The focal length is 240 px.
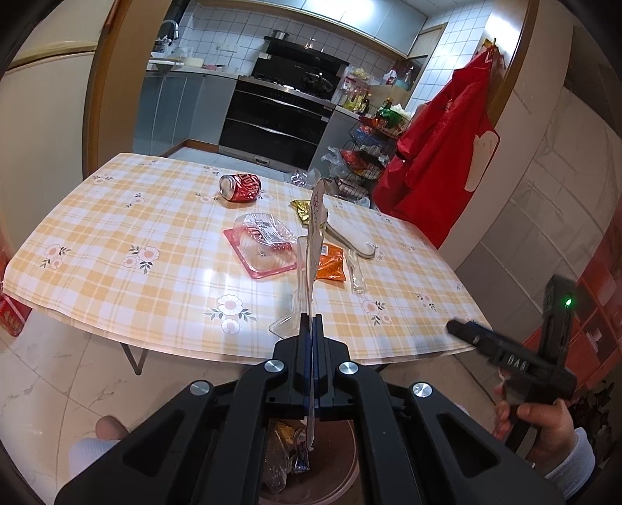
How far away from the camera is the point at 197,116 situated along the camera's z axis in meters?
1.74

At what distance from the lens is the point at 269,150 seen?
2076mm

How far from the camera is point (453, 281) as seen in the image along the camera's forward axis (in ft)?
2.31

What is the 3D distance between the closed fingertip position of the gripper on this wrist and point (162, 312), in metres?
0.26

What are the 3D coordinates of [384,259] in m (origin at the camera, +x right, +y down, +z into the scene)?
(0.203, 0.004, 0.626)

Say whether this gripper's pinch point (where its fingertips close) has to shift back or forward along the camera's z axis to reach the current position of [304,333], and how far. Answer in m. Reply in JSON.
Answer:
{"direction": "back", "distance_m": 0.027}

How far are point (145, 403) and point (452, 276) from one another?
1096 millimetres

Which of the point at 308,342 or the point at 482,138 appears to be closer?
the point at 308,342

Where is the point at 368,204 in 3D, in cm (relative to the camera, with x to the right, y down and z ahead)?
(43.2, -39.4, 167.9)

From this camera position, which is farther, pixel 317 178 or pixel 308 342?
pixel 317 178

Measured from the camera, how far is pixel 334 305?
1.394 feet

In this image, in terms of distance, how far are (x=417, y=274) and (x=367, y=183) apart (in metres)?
1.21

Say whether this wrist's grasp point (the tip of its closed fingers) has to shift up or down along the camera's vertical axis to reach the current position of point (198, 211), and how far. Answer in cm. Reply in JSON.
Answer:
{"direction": "up", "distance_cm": 13.8}

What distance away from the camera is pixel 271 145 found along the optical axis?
6.688 feet

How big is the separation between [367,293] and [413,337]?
0.14 meters

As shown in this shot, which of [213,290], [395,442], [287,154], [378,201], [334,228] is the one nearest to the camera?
[395,442]

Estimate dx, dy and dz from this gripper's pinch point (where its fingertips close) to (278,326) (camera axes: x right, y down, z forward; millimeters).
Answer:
(-47, 68, 217)

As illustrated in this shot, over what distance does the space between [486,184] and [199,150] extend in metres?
2.27

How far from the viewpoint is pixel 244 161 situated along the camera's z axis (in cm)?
210.0

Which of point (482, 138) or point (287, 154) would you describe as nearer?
point (482, 138)

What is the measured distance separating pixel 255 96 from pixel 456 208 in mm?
1835

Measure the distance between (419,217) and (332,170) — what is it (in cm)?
102.5

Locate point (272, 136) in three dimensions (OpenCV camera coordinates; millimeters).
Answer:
(-340, -1120, 1976)

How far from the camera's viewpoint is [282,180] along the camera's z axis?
6.629 feet

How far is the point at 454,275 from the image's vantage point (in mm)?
749

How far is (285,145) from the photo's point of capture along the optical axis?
204.8 cm

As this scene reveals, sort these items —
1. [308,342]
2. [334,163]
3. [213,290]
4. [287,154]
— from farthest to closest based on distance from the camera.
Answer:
[287,154] > [334,163] > [213,290] > [308,342]
